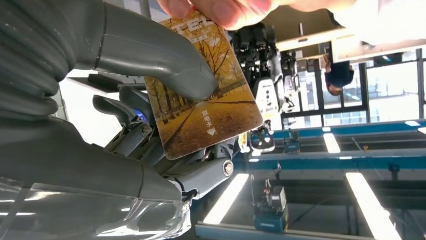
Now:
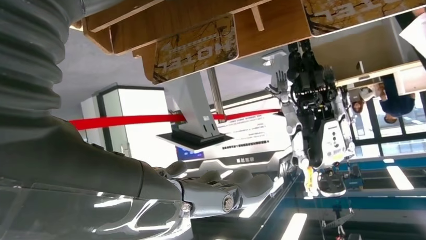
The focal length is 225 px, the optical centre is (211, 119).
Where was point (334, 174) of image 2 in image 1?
[266, 132]
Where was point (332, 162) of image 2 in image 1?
[264, 120]
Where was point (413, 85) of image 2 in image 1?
[346, 53]
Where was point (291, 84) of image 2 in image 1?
[230, 39]
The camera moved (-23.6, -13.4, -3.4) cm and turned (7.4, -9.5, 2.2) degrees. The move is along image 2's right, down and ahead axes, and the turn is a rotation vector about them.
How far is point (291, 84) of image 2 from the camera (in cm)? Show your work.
Match in image 1: (230, 39)
Lens distortion: small
Without the rotation = (230, 39) rotated by (-7.4, 9.5, -2.2) degrees = (265, 67)
Disparity in x = 265 − 291 = -26 px
Pixels from centre = 265 − 211 = 54 px
Depth = (focal length × move right − pixels from centre × move ahead) / disparity = (225 × (-23.6) − 54 × (-3.4)) / (-26) = (-5310 − (-183.6)) / (-26) = -5126.4 / (-26) = 197.2 cm
